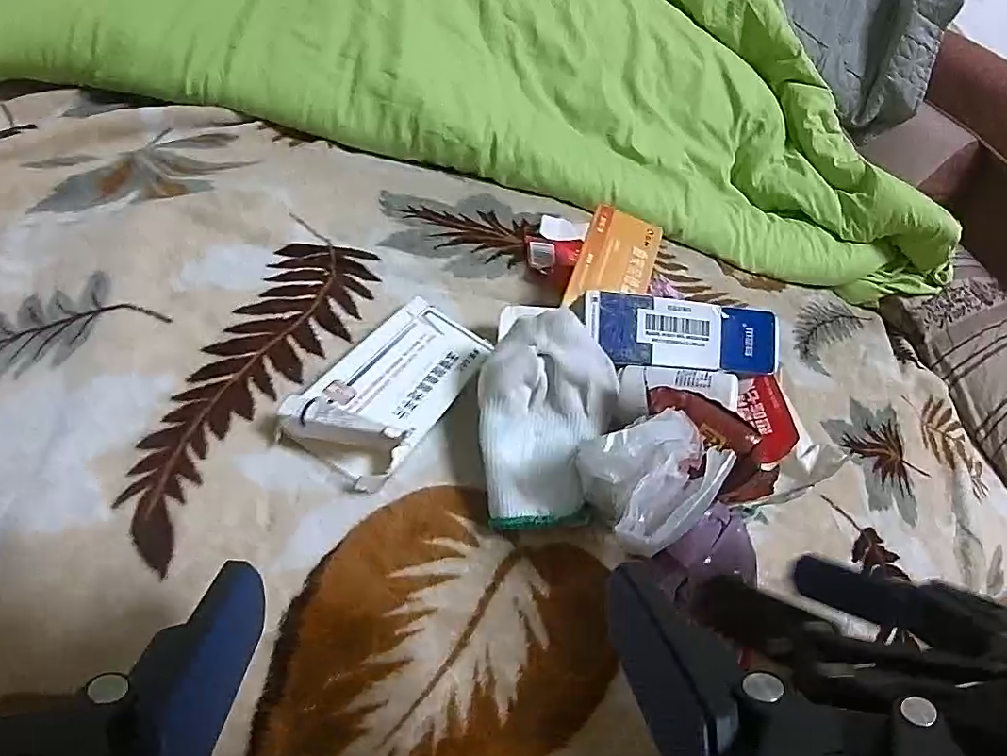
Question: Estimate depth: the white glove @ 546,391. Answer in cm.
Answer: The camera is 24 centimeters from the white glove @ 546,391.

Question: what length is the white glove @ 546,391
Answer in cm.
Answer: 9 centimeters end to end.

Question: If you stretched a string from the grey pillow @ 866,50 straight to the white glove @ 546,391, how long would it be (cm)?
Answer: My estimate is 98 centimeters.

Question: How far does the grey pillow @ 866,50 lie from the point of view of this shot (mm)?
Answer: It's roughly 621 millimeters from the lens.

